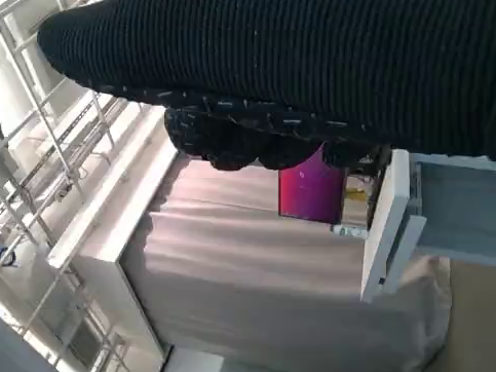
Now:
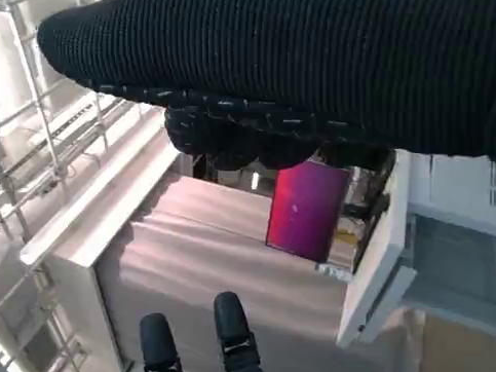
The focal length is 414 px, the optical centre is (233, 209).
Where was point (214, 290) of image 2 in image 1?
[237, 266]
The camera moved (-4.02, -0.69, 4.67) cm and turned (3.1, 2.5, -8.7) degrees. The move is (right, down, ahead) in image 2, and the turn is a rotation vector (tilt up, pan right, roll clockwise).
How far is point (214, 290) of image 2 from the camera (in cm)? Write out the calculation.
Same point in image 1: (237, 266)
Lens distortion: small
Corrected for the turn = (237, 266) rotated by (-3.1, -2.5, 8.7) degrees = (208, 288)
Disparity in x = 208 - 214 = -6 px, too small to triangulate
Depth: about 336.5 cm
